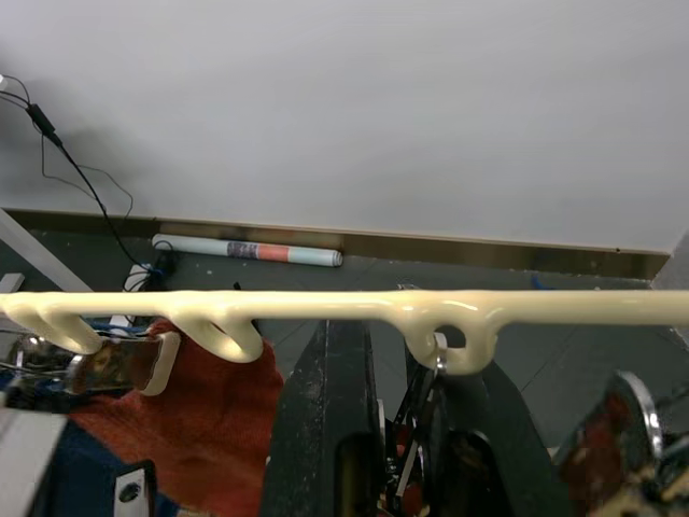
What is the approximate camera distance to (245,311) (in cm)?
7.2

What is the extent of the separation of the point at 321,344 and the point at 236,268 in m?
1.091

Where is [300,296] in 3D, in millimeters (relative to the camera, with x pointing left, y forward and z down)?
(7, 72, 6)

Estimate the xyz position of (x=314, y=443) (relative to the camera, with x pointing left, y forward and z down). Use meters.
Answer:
(0.004, 0.060, 0.026)

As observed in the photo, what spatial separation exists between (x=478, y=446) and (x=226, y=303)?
46mm

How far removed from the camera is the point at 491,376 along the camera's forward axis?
0.235ft

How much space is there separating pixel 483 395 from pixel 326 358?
2.7 centimetres

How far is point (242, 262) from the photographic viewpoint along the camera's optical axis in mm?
1140

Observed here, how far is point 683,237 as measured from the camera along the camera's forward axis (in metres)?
0.845

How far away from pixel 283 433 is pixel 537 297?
44 mm

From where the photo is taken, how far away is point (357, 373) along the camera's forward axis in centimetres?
6.9

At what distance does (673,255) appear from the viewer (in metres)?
0.861

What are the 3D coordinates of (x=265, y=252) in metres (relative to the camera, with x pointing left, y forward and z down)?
(0.204, 1.116, -0.018)

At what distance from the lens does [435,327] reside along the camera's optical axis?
0.067 meters

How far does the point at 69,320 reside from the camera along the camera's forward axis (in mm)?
77

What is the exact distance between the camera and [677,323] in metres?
0.064

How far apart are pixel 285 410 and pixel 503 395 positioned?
0.116 feet

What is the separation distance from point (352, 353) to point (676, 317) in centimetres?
5.1
